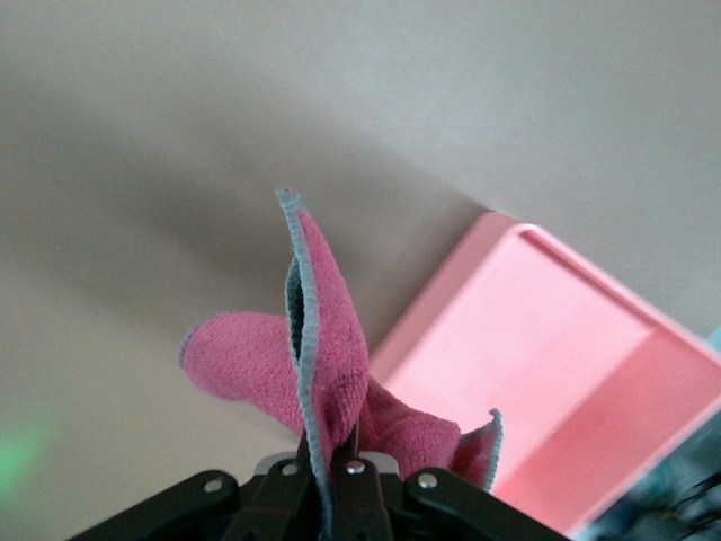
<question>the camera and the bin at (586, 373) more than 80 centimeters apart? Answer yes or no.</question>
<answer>no</answer>
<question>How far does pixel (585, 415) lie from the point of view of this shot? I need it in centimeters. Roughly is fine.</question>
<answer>Estimated at 47 centimeters.</answer>
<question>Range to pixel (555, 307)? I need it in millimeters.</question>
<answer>Close to 441 millimeters.</answer>
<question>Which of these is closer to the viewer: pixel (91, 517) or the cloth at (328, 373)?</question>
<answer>Pretty sure it's the cloth at (328, 373).</answer>
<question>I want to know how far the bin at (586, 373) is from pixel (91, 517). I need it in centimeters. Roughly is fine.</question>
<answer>roughly 63 centimeters</answer>
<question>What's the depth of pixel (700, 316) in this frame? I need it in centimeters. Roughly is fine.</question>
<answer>It's roughly 45 centimeters from the lens.</answer>
